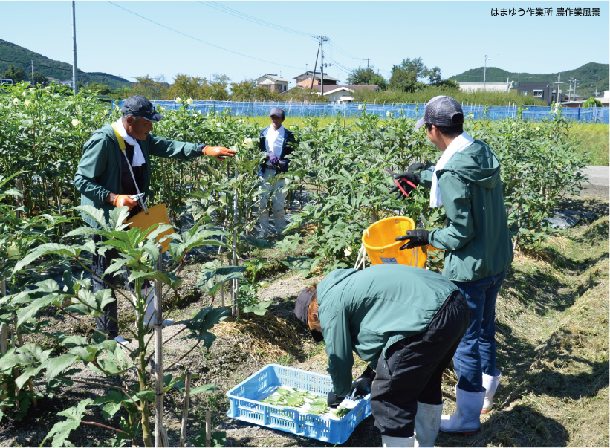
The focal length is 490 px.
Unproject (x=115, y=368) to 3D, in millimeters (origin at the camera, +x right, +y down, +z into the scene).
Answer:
(-675, 514, 1753)

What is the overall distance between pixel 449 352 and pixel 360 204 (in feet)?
6.03

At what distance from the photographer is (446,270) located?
250 centimetres

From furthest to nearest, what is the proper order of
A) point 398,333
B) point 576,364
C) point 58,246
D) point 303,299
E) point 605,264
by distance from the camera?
point 605,264 → point 576,364 → point 303,299 → point 398,333 → point 58,246

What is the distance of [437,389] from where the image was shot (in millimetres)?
2279

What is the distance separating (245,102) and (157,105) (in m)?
31.0

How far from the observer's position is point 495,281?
252 centimetres

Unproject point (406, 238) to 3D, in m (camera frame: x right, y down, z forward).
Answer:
(0.54, 0.08, 2.63)

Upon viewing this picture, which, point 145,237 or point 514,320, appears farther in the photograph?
point 514,320

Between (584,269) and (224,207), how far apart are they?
14.4ft

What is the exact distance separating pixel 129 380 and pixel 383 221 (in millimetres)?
1845

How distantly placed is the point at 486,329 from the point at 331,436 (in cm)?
104

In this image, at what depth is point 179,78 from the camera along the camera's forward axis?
40.9 m

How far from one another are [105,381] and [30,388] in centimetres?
52

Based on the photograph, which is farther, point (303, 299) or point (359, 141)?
point (359, 141)

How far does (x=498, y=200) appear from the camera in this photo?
8.04 ft

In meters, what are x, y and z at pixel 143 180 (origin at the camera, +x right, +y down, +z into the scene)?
(-1.07, -0.28, 3.24)

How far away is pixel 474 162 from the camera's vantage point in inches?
89.3

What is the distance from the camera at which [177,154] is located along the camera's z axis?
3467 mm

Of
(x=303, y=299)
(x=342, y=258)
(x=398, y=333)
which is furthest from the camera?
(x=342, y=258)

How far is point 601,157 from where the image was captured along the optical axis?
50.1 feet

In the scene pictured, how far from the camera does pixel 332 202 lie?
3791 millimetres

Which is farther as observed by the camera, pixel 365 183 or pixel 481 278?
pixel 365 183
